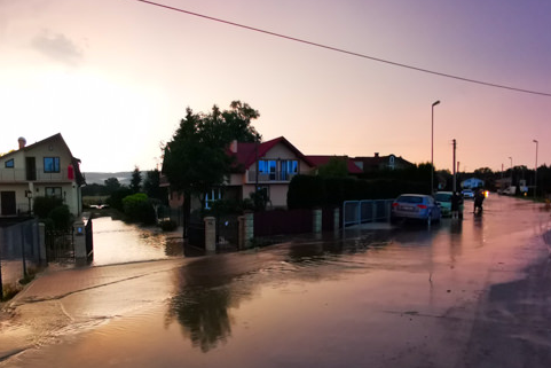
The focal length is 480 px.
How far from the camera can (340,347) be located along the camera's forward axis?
6.00 m

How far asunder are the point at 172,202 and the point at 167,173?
101ft

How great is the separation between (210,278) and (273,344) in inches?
212

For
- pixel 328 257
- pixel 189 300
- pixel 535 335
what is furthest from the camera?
pixel 328 257

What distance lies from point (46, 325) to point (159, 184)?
169 feet

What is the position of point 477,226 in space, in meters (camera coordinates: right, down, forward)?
(10.59, 2.38, 26.74)

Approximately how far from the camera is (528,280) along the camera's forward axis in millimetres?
11017

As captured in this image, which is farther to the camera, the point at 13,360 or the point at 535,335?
the point at 535,335

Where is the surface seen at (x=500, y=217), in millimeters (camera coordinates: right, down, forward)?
(15097, 2430, 34429)

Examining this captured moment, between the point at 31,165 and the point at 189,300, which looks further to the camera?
the point at 31,165

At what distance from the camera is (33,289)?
9792 mm

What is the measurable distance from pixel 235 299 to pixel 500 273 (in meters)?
6.78

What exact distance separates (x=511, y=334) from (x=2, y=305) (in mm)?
8372

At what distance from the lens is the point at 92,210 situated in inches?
2143

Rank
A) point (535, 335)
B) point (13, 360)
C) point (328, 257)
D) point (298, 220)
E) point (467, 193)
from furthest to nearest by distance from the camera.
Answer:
point (467, 193) > point (298, 220) > point (328, 257) > point (535, 335) > point (13, 360)

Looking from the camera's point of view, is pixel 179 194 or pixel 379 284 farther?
pixel 179 194

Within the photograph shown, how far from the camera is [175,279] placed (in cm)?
1112

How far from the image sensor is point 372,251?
52.8 ft

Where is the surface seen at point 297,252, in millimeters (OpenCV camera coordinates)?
(675, 2315, 15933)

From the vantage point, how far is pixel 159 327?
6.90 metres

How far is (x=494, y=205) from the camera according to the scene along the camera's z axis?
175ft

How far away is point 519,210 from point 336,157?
57.8 feet

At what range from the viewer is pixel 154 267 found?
12.9 meters
